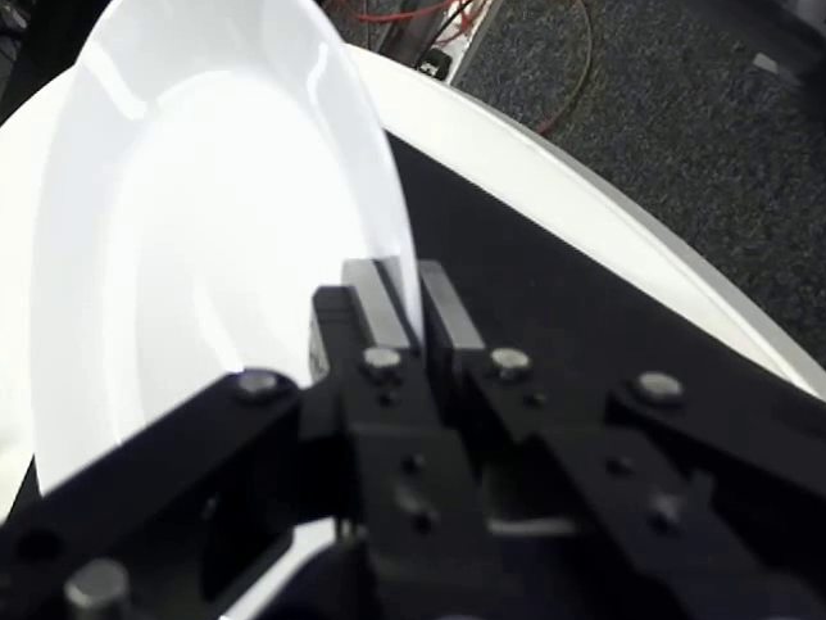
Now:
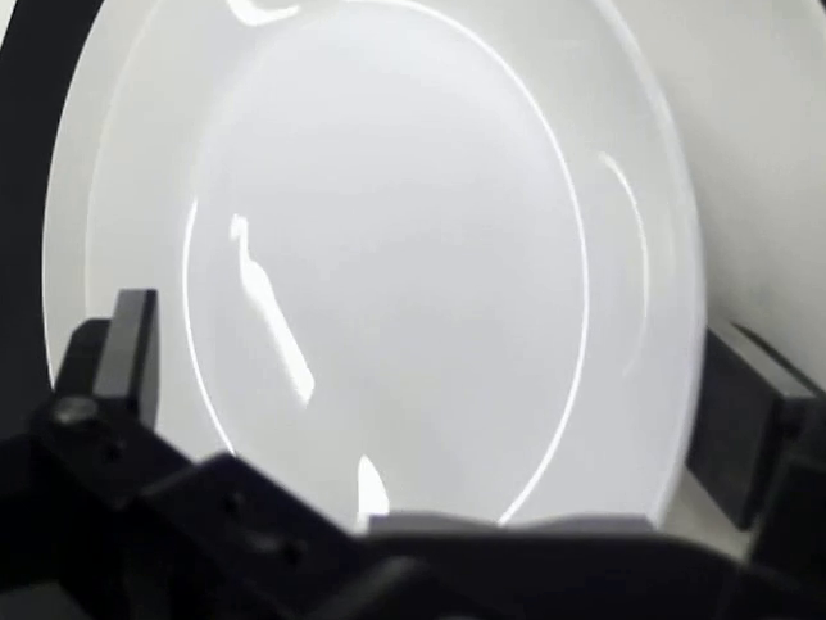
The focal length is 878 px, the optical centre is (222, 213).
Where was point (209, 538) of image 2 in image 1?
on the gripper
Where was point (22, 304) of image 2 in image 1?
hidden
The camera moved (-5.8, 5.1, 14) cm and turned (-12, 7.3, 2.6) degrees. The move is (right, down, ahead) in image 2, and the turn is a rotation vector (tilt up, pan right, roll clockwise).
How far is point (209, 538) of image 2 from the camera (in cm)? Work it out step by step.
In image 1: it moves with the camera, so can't triangulate
Estimated depth ~ 8.6 cm
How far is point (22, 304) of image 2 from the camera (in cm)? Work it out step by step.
In image 1: hidden, so can't triangulate
Estimated depth ~ 36.2 cm
